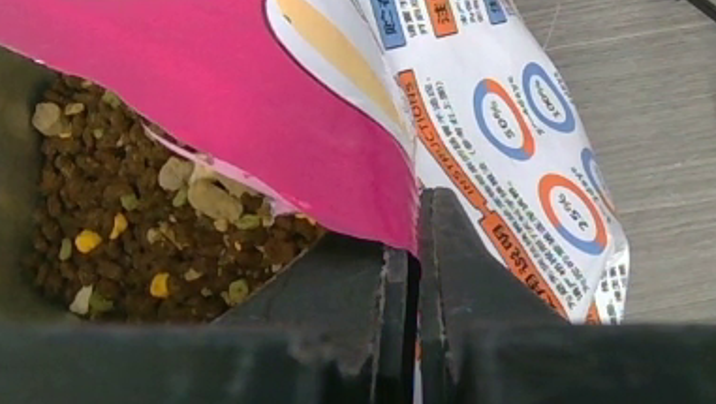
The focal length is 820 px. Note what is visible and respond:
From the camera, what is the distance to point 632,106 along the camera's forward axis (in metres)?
0.41

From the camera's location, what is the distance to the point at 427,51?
0.488 ft

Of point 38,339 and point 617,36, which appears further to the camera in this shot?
point 617,36

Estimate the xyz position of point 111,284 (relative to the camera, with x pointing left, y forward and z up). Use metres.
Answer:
(0.090, 0.316, -0.030)

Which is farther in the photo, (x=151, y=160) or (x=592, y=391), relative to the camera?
(x=151, y=160)

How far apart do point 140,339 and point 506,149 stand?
0.13m

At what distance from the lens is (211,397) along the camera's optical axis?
0.114 ft

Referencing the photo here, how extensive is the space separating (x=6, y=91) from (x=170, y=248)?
79mm

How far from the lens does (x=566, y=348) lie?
0.04m

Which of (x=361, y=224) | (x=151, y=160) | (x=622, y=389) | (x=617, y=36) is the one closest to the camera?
(x=622, y=389)

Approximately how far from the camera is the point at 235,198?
12.31 inches

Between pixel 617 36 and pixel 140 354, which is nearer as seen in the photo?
pixel 140 354

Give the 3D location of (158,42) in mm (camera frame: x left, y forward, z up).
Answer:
(25, 103, 20)

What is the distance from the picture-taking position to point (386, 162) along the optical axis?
0.11 m

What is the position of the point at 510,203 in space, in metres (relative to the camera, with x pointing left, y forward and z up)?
(-0.029, 0.156, 0.000)

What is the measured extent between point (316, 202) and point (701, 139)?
361 mm

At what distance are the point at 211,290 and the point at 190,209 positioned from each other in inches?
1.22

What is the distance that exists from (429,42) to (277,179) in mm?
60

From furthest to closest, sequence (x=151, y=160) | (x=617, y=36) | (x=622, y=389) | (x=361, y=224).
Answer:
(x=617, y=36) > (x=151, y=160) > (x=361, y=224) > (x=622, y=389)

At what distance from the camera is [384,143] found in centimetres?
11.0

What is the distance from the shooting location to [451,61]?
153mm

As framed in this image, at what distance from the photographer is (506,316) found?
0.287 ft

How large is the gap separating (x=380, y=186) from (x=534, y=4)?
0.34 metres
